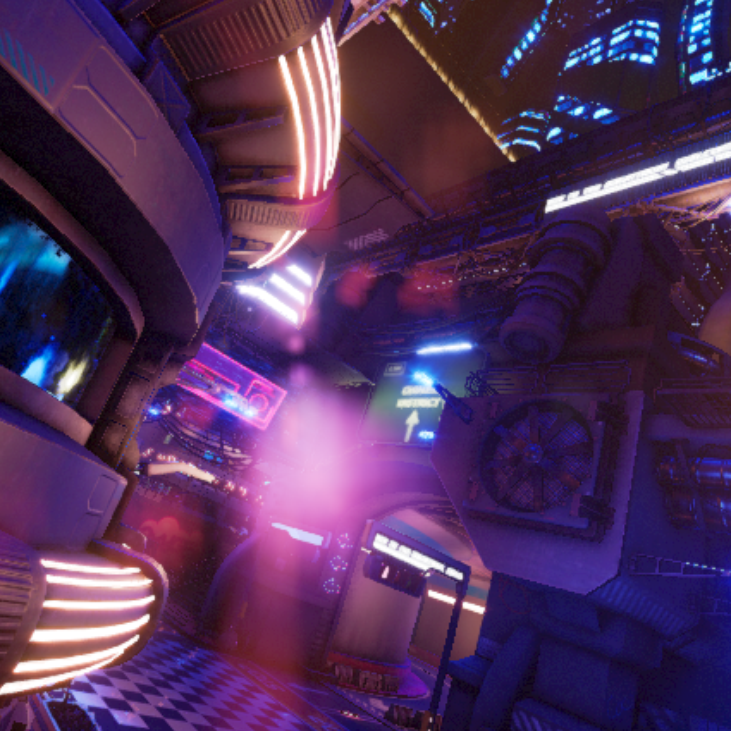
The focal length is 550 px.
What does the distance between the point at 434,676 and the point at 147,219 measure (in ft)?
215

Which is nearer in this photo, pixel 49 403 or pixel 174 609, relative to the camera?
pixel 49 403

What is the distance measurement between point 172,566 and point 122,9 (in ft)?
178

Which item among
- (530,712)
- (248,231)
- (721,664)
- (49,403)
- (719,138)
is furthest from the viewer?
(719,138)

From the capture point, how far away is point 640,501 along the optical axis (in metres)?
17.1

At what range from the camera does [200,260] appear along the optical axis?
4.75 m

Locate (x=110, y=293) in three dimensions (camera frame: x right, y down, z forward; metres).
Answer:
(-2.23, -0.63, 4.55)

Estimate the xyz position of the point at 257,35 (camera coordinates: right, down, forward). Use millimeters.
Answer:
(-828, -2481, 4030)

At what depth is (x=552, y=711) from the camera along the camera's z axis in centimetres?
1785

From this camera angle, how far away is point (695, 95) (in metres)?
45.0

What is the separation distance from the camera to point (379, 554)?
17393 mm

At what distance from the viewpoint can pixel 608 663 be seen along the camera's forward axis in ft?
57.8

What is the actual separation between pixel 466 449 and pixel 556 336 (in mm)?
6873

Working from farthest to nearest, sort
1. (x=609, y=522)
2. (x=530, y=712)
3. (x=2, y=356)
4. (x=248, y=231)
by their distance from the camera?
(x=530, y=712), (x=609, y=522), (x=248, y=231), (x=2, y=356)

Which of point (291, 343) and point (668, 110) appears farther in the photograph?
point (668, 110)

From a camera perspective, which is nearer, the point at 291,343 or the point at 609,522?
the point at 609,522

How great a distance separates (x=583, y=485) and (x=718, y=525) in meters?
4.48

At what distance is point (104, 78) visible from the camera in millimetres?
3280

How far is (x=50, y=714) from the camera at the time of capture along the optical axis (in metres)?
10.5

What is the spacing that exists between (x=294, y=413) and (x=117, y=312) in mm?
30639

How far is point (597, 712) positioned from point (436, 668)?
57830mm

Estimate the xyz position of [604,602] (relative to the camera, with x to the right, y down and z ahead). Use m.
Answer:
(6.67, 6.77, 16.79)

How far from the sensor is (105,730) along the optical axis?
532 inches
